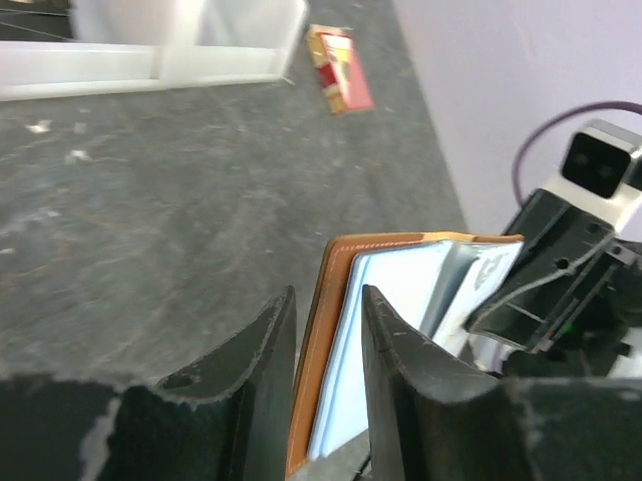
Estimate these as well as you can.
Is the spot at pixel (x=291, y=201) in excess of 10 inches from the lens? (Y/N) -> Y
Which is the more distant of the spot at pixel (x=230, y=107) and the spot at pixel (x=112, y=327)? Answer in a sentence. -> Out of the spot at pixel (x=230, y=107) and the spot at pixel (x=112, y=327), the one further from the camera is the spot at pixel (x=230, y=107).
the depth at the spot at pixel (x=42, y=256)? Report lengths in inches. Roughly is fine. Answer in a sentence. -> The camera depth at the spot at pixel (x=42, y=256) is 10 inches.
